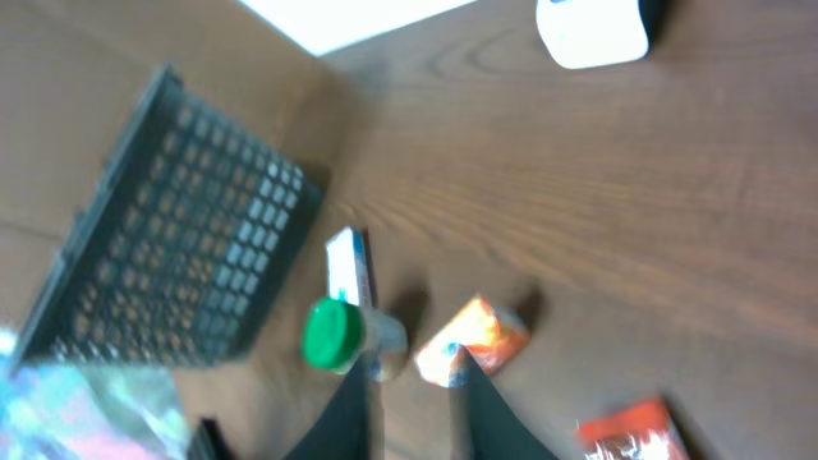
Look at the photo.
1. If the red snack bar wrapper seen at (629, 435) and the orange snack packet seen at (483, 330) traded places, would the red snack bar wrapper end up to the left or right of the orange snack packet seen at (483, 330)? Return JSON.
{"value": "left"}
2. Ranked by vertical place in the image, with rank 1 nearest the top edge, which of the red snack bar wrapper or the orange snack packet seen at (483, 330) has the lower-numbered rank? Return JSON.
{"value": "the orange snack packet"}
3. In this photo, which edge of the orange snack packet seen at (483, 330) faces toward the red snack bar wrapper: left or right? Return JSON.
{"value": "right"}
